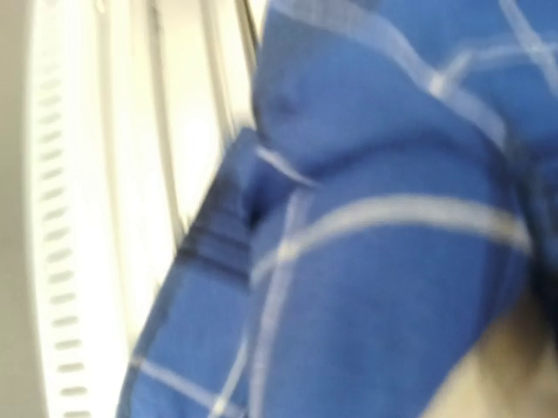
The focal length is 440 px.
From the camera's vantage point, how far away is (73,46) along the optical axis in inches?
9.07

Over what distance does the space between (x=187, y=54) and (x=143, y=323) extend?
0.127 meters

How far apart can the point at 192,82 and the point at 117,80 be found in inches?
1.73

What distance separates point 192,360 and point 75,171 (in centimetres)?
11.2

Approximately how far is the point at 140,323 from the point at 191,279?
3.4 cm

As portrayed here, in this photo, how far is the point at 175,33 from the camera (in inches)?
8.34

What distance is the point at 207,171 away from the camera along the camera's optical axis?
0.191 metres

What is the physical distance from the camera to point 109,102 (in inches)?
8.41

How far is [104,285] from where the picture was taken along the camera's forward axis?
193mm

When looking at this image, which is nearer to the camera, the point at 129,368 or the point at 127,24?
the point at 129,368

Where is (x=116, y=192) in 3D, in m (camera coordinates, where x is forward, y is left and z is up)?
(0.201, 0.074, 0.008)

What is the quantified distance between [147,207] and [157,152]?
0.085ft

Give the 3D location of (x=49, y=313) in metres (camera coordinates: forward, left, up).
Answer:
(0.197, 0.108, -0.050)

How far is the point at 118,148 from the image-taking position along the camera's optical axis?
20.6 cm

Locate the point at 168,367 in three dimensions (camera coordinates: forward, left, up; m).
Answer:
(0.167, 0.042, -0.062)

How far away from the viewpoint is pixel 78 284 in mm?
196

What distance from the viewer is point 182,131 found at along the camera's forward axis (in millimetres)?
198

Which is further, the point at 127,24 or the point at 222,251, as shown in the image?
the point at 127,24

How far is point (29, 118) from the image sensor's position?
0.749ft

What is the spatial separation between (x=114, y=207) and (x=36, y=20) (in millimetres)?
148
